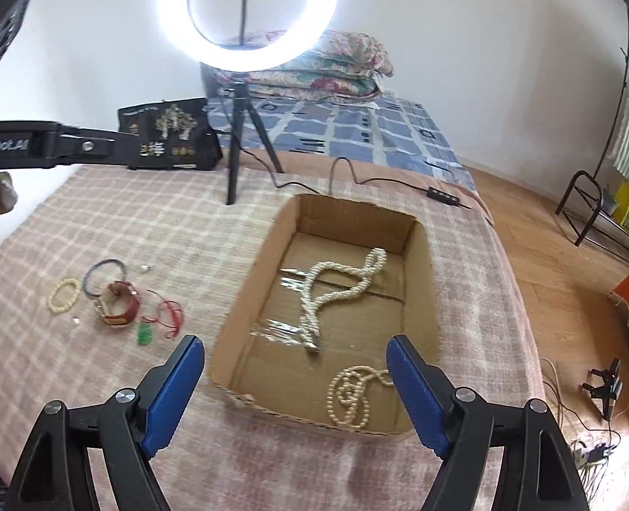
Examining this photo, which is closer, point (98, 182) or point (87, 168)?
point (98, 182)

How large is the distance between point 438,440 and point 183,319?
0.28 meters

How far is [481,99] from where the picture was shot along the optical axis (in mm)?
1209

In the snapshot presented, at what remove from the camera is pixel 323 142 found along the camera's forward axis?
680 mm

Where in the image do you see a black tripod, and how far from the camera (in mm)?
(240,144), 414 mm

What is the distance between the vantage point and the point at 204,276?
0.32 m

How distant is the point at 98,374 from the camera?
20.9cm

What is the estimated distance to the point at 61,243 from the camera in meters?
0.33

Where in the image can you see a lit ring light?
[247, 12]

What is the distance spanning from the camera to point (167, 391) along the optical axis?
7.2 centimetres

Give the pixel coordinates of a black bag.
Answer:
[169, 135]

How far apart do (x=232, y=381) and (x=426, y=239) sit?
25.5 cm

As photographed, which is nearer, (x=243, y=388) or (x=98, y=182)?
(x=243, y=388)

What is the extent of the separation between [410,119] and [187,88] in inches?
35.85

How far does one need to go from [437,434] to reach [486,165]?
187.0 cm

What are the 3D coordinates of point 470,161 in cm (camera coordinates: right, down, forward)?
(97.9, -58.8, 148.8)

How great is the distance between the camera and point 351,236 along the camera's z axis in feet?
1.21

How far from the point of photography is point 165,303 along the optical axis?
0.932 ft

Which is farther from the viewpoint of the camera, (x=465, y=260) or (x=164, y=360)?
(x=465, y=260)

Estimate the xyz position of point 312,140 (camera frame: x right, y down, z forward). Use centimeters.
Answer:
(-0.2, -30.0, 68.9)
